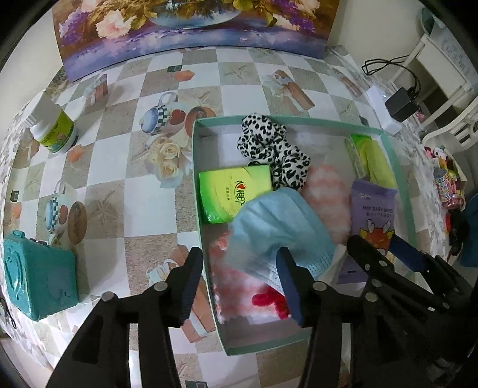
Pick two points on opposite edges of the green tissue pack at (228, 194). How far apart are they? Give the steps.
Physical size ≈ 6.2 cm
Opposite edges: (200, 198), (272, 189)
Size in pixels = √((272 − 200)² + (198 − 189)²) = 73 px
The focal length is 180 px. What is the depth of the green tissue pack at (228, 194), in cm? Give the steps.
Distance = focal length × physical size ÷ size in pixels = 180 × 6.2 ÷ 73 = 15.3 cm
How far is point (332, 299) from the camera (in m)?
0.065
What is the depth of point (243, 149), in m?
0.178
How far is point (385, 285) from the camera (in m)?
0.071
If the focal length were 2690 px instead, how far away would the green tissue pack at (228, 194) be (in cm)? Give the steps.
Distance = focal length × physical size ÷ size in pixels = 2690 × 6.2 ÷ 73 = 228.5 cm
